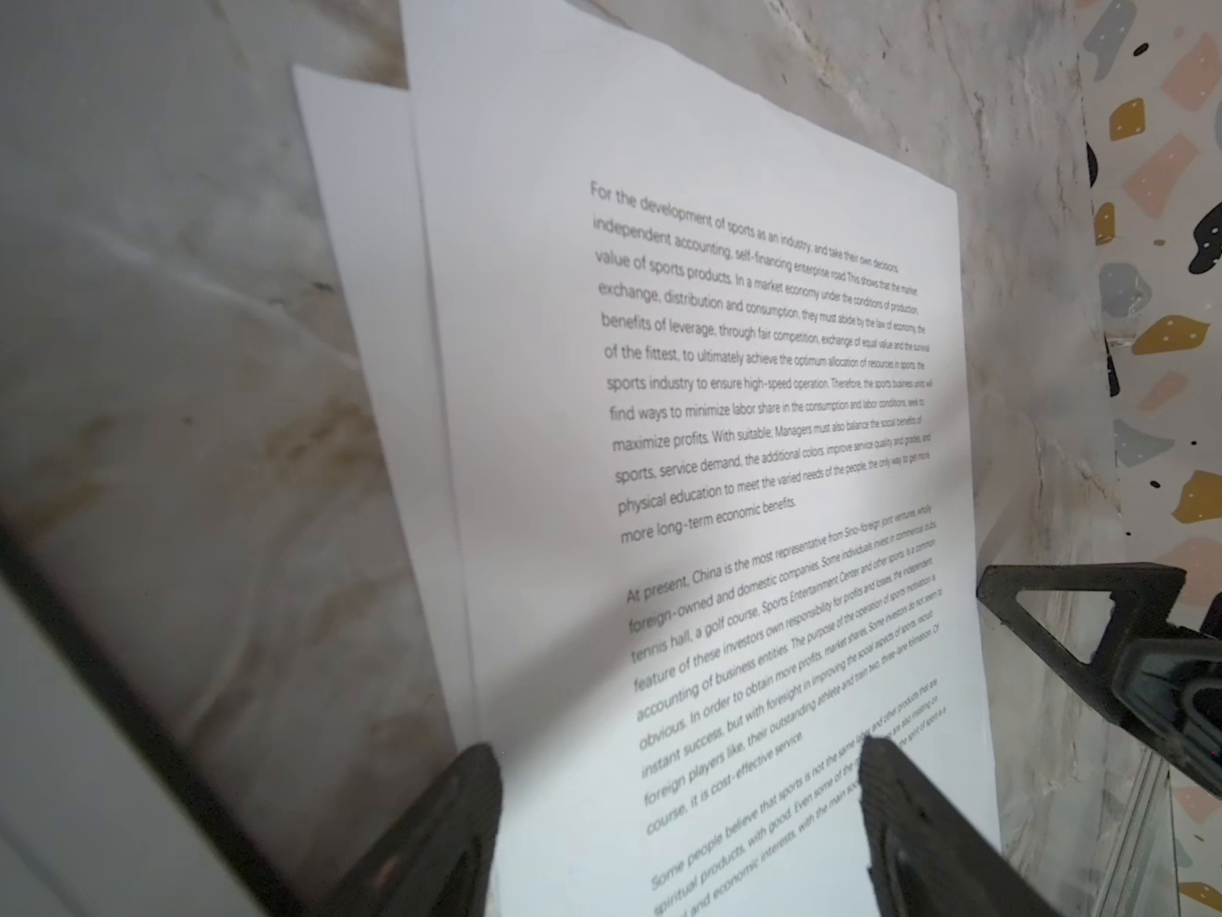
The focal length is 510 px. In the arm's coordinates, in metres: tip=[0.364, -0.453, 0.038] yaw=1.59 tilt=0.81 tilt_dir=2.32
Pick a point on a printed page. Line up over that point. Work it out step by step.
Printed page: pixel (696, 272)
Where the gripper would land: (604, 734)
Offset right in the picture ≈ 0.024 m
Offset up in the picture ≈ 0.102 m
Picture right, in the arm's axes = (cos(yaw), sin(yaw)) = (cos(1.59), sin(1.59)) = (-0.019, 1.000)
Picture up, in the arm's axes = (-sin(yaw), cos(yaw)) = (-1.000, -0.019)
Move = offset right × picture right + offset up × picture up = 0.024 × (-0.019, 1.000) + 0.102 × (-1.000, -0.019) = (-0.102, 0.022) m
Target = tip + move = (0.364, -0.453) + (-0.102, 0.022) = (0.262, -0.431) m
Length of the move = √((-0.102)² + 0.022²) = 0.104 m
Lined up already (within 0.02 m)? 0.104 ≥ 0.02, so no
